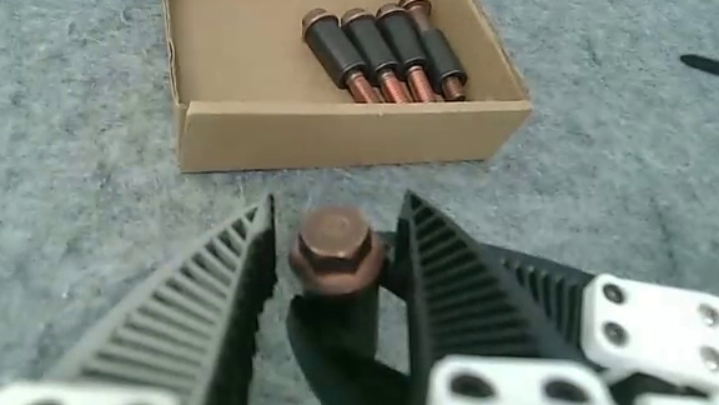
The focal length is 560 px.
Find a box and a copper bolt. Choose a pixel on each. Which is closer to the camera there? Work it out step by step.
Box: pixel (272, 114), depth ≈ 24.4 cm
Copper bolt: pixel (336, 258), depth ≈ 11.6 cm
Compare the depths: 11.6 < 24.4
Answer: copper bolt
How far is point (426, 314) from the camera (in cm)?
9.2
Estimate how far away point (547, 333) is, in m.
0.084
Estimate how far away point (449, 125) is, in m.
0.286
